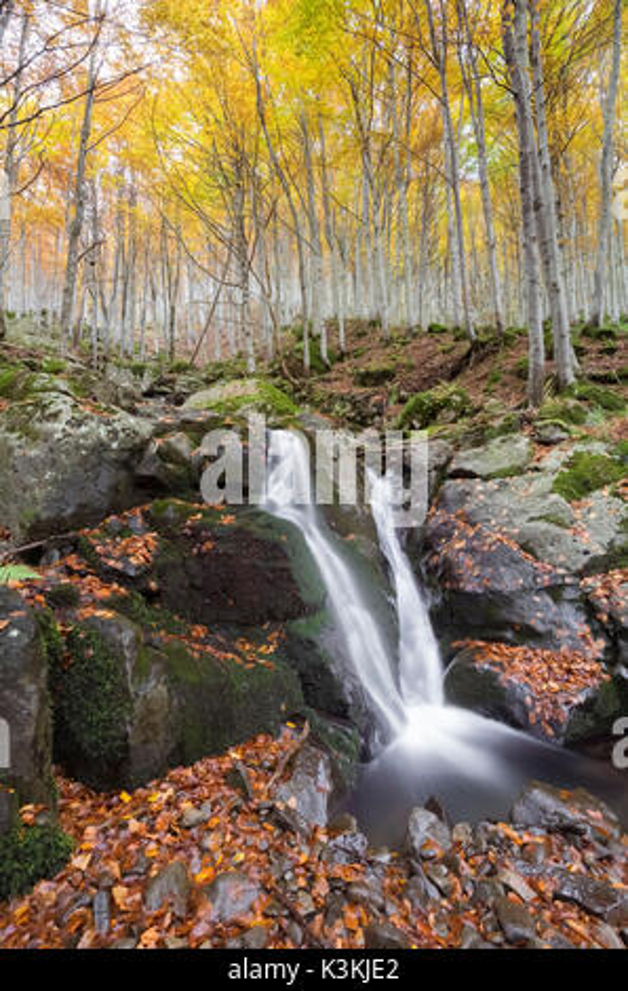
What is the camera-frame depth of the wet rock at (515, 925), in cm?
232.4
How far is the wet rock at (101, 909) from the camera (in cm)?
212.2
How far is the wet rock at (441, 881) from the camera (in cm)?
263.1
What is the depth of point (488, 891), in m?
2.52
